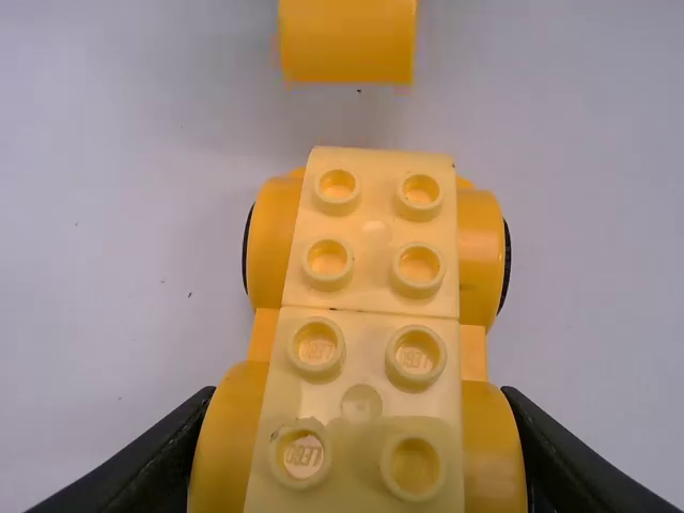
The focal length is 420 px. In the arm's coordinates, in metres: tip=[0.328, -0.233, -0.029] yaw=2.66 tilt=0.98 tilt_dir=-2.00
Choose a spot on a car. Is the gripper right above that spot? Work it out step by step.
Car: at (374, 257)
Spot straight below the gripper: (353, 411)
Error right in the image ≈ 0.006 m
Error up in the image ≈ 0.022 m
Image right, in the arm's axes = (cos(yaw), sin(yaw)) = (cos(2.66), sin(2.66)) = (-0.886, 0.463)
Image up, in the arm's axes = (-sin(yaw), cos(yaw)) = (-0.463, -0.886)
Move = error right × image right + error up × image up = 0.006 × (-0.886, 0.463) + 0.022 × (-0.463, -0.886) = (-0.016, -0.017) m
New position = tip + move = (0.328, -0.233) + (-0.016, -0.017) = (0.312, -0.250) m
Length of the move = √((-0.016)² + (-0.017)²) = 0.023 m
Lined up (within 0.02 m)? 0.023 ≥ 0.02, so no
